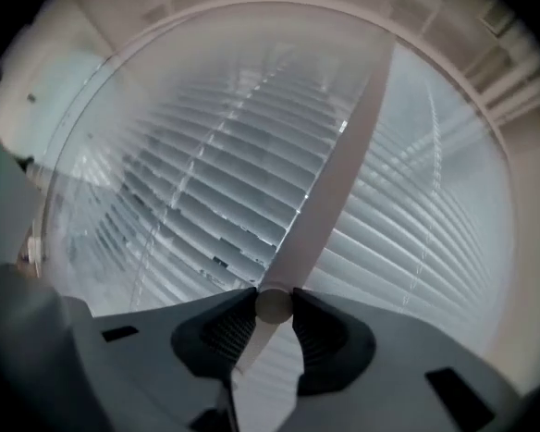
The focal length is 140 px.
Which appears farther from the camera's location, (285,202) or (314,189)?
(285,202)

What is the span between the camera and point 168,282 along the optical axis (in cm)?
13.5

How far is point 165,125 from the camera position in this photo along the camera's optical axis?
6.76 inches

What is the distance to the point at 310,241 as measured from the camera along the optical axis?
0.111 metres

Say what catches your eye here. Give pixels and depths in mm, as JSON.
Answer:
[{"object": "small round white knob", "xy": [275, 307], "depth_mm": 102}, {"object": "pale frame post", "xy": [341, 166], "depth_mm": 120}]

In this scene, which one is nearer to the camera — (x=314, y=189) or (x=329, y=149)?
(x=314, y=189)

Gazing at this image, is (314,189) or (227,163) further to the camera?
(227,163)

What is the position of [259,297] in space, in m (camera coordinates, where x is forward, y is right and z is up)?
(0.103, -0.009, -0.065)

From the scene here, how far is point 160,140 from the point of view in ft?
0.547

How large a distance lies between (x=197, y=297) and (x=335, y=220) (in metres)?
0.164

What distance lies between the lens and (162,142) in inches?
6.50

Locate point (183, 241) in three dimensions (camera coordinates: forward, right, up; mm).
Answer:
(141, -96, -28)

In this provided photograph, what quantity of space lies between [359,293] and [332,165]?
13.7 cm

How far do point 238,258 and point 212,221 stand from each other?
47mm

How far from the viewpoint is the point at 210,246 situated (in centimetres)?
13.8

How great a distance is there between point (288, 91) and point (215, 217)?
7.79 inches

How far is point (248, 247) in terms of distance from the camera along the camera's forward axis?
13.6 centimetres

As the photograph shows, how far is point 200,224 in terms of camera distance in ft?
0.466
